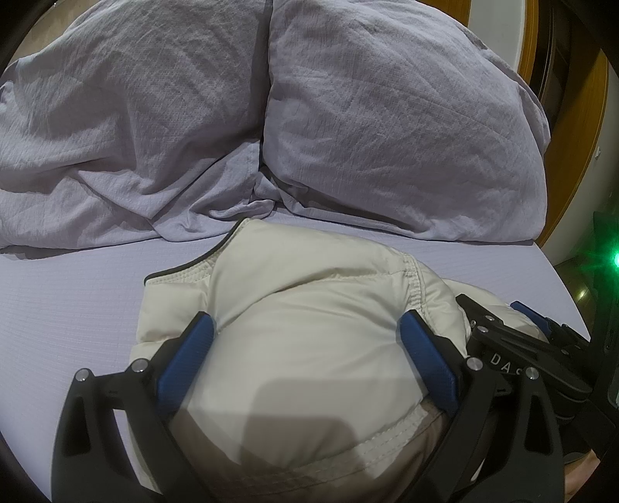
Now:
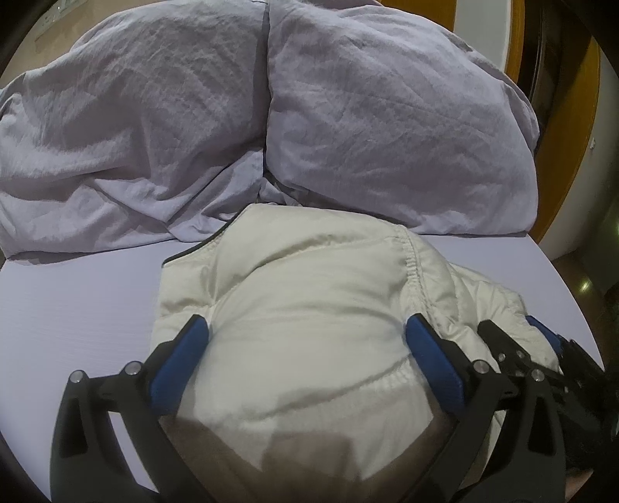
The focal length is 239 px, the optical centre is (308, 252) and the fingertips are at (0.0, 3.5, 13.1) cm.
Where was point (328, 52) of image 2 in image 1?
[336, 36]
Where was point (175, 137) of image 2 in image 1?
[163, 126]
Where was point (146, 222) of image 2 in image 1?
[130, 218]
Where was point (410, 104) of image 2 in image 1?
[425, 97]
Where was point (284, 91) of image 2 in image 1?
[285, 77]
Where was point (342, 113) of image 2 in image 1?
[349, 103]
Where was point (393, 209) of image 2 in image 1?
[399, 211]
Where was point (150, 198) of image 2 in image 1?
[134, 192]
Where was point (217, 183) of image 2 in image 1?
[207, 177]
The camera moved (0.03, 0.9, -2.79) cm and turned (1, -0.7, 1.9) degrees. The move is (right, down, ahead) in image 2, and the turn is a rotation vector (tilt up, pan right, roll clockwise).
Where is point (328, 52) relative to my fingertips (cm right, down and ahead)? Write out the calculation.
Same point in image 1: (336, 36)
Lens distortion: too large to triangulate
Estimated depth ≈ 18.9 cm
Right of the camera ≈ 2.2 cm
Down from the camera ≈ -21.6 cm
Offset = (right, down, depth) - fingertips = (2.2, -21.6, 18.9) - (0.0, 3.5, 13.1) = (2.2, -25.1, 5.8) cm
Would the fingertips close on that exact spot? no
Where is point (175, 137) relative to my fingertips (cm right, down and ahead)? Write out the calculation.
Same point in image 1: (163, 126)
Lens distortion: too large to triangulate
Estimated depth ≈ 21.4 cm
Right of the camera ≈ -14.9 cm
Down from the camera ≈ -12.8 cm
Offset = (right, down, depth) - fingertips = (-14.9, -12.8, 21.4) - (0.0, 3.5, 13.1) = (-14.9, -16.3, 8.3) cm
Would the fingertips close on that exact spot? no
